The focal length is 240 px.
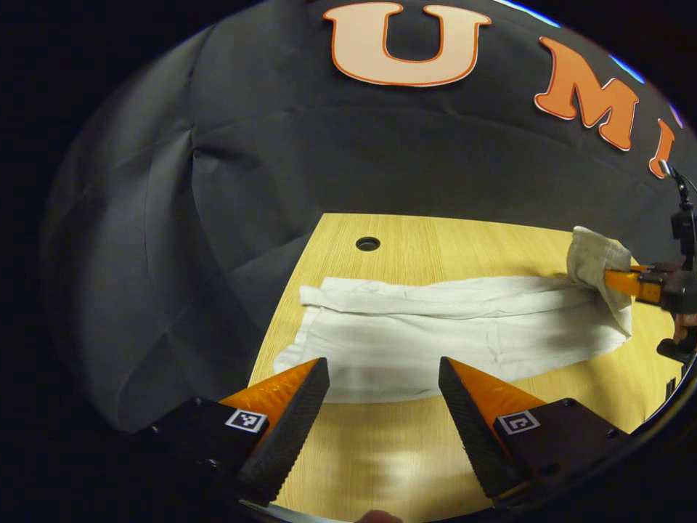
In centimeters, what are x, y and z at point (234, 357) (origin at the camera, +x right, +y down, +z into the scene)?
(-44.0, 39.3, 72.7)

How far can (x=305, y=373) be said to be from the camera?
12.4 centimetres

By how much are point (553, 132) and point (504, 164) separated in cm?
16.9

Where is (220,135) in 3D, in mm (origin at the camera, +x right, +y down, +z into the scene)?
(-344, -359, 447)

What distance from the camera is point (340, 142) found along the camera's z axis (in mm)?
479

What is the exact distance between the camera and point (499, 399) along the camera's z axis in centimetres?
7.6

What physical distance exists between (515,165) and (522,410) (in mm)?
575

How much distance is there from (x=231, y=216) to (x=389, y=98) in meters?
0.542

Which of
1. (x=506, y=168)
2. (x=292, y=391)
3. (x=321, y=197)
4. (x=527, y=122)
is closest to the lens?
(x=292, y=391)

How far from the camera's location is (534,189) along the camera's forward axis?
0.441 meters

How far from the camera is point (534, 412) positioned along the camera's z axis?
0.164 ft

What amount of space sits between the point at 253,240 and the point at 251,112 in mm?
431

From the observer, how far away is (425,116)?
0.373 m

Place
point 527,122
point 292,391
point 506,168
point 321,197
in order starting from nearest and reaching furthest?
point 292,391 < point 527,122 < point 506,168 < point 321,197

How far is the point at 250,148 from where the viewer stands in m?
0.496

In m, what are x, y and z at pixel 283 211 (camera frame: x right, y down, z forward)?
(-0.195, -0.164, 0.654)

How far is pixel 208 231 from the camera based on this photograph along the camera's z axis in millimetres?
599

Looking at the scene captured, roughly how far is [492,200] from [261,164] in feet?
2.042

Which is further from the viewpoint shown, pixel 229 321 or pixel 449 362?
pixel 229 321

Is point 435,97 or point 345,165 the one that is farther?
point 345,165

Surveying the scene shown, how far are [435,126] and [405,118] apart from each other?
0.066 meters

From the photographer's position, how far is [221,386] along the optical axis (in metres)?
0.646
